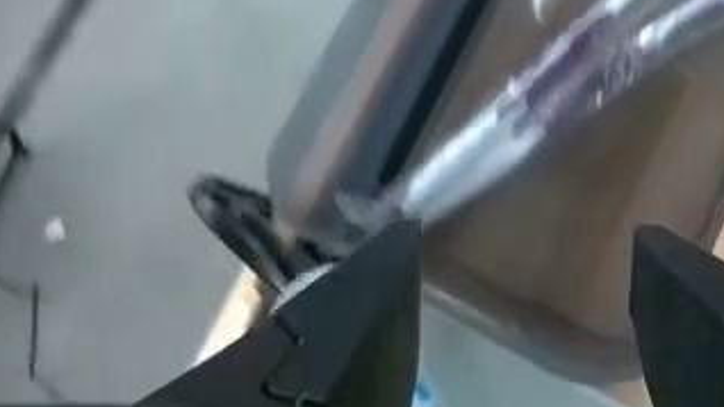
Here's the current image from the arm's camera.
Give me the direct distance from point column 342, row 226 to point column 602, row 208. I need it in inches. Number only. 4.0
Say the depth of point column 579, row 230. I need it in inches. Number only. 11.2
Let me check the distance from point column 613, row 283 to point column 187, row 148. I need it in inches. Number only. 51.0
